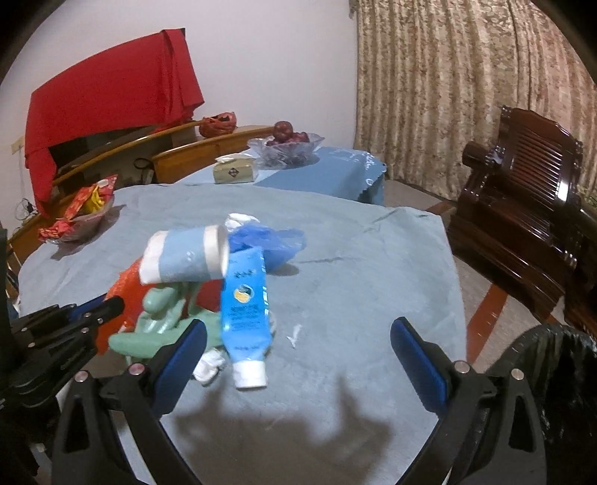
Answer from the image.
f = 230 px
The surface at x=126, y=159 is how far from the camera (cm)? 114.9 centimetres
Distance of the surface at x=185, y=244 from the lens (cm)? 18.1 centimetres
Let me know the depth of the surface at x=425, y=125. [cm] 157.9 centimetres
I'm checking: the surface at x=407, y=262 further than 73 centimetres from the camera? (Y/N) N
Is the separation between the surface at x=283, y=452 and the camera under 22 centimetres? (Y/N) Y
